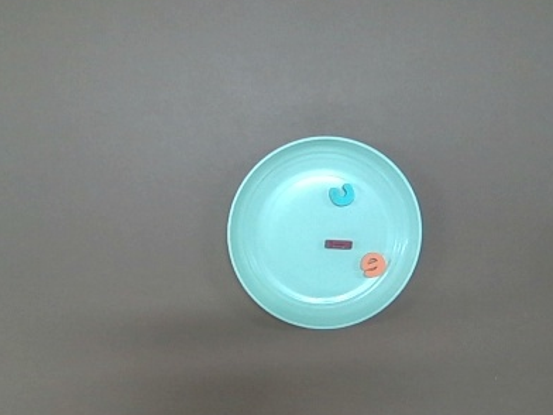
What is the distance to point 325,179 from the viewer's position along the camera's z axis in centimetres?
57.6

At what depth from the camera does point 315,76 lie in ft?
1.902

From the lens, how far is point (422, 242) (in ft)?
1.926

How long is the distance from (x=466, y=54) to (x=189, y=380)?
45.0cm

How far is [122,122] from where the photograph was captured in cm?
57.8

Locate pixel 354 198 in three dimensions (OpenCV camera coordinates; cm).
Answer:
(8.0, -0.9, 57.7)

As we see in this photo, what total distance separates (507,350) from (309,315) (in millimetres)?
220

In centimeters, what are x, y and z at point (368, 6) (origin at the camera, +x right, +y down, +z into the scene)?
(9.3, -20.3, 57.8)

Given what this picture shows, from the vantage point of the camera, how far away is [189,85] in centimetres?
57.8

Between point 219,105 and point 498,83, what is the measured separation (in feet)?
0.943

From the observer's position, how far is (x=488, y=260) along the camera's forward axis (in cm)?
58.9

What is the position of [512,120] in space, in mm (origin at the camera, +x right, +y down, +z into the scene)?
(242, -88, 584)

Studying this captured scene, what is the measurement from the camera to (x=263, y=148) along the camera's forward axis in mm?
581

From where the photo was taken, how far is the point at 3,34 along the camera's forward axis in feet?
1.879

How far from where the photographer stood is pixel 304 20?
0.578 metres

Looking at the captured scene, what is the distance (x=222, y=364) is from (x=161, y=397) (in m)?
0.078

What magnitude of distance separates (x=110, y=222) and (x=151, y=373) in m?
0.172

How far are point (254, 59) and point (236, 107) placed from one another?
0.052m
